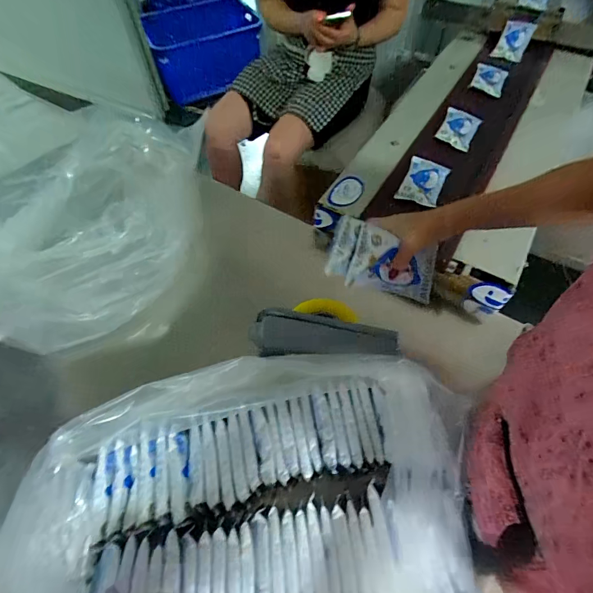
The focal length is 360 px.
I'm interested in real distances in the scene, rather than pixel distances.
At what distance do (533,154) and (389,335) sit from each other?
97.3 cm

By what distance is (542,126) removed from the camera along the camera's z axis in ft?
3.666

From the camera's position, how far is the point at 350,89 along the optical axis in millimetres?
1152

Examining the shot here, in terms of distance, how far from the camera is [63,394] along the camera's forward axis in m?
0.771

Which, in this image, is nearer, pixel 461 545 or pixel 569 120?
pixel 461 545

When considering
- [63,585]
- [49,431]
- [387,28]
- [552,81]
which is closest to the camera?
[63,585]

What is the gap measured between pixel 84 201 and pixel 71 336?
1.066 feet

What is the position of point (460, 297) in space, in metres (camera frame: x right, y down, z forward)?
(0.341, 0.003, 0.748)

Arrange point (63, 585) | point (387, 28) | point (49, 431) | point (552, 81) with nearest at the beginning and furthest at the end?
point (63, 585) < point (49, 431) < point (552, 81) < point (387, 28)

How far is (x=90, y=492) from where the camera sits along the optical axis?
1.576ft

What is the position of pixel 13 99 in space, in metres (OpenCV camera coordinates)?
(-0.795, -0.552, 1.007)

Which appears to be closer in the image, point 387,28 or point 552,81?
point 552,81

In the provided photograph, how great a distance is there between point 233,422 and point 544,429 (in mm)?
381

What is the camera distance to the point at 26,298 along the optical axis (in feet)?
2.127

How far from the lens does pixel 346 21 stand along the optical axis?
97.3 cm

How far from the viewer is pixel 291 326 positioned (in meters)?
0.616

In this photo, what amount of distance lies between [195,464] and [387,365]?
31.1 centimetres

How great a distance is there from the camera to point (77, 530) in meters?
0.451

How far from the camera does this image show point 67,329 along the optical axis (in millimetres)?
646

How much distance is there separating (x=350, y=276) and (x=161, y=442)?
0.359 metres

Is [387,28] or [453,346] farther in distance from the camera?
[387,28]

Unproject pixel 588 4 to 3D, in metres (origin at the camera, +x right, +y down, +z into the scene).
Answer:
(0.846, -0.844, 1.038)

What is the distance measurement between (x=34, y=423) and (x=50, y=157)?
571mm
